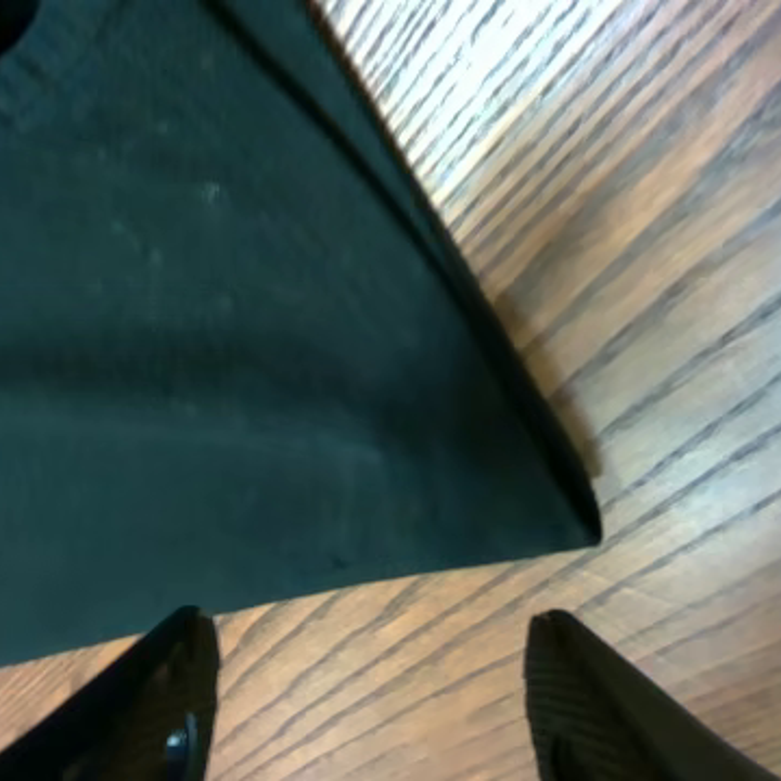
How far apart are the fingertips and the garment at pixel [107, 382], in centimeters? Round it.
Answer: 10
